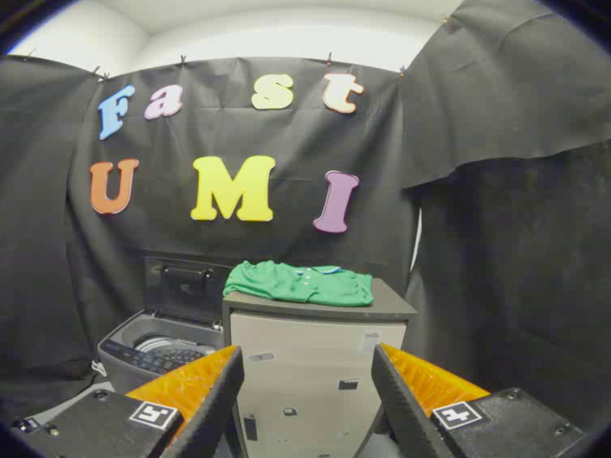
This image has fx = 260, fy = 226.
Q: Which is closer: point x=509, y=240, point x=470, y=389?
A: point x=470, y=389
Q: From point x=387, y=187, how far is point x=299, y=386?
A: 0.919 m
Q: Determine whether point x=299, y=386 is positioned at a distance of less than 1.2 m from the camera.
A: yes
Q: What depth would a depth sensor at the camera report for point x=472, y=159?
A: 0.554 m
